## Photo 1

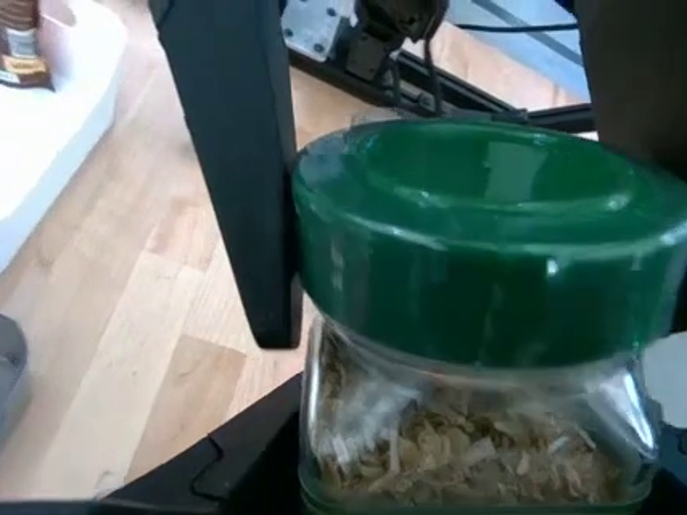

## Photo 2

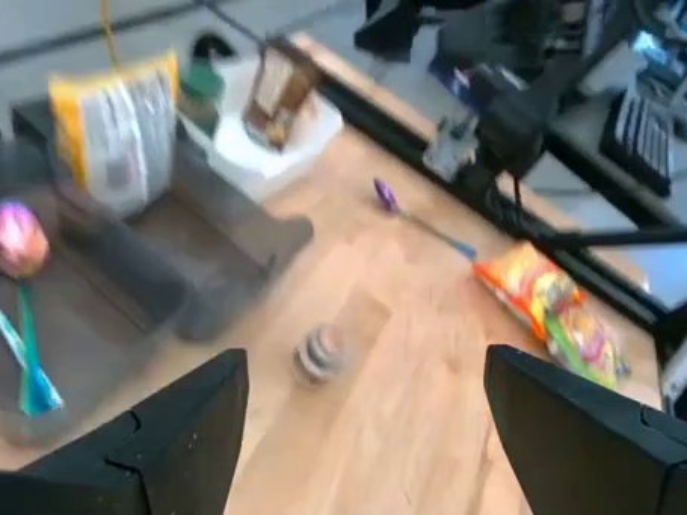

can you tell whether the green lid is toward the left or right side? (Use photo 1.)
right
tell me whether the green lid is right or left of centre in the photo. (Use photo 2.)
left
